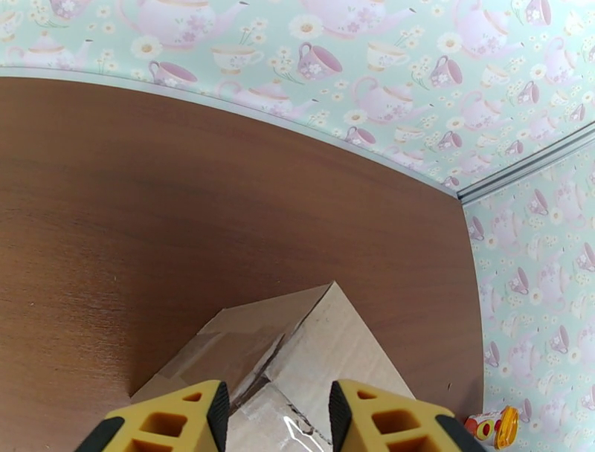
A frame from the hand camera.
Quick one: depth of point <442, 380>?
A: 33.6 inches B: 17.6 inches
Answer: B
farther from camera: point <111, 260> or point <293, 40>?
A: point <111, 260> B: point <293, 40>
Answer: B
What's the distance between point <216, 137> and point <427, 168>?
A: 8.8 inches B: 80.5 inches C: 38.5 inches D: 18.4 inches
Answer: D
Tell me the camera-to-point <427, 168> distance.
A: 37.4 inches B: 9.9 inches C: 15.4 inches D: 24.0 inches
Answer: D
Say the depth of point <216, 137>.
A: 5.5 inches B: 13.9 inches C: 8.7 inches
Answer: B
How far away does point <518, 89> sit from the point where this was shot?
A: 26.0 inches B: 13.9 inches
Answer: B
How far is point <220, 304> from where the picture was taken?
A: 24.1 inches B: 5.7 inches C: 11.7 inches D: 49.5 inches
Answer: C
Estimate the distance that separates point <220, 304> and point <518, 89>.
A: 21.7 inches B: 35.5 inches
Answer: A
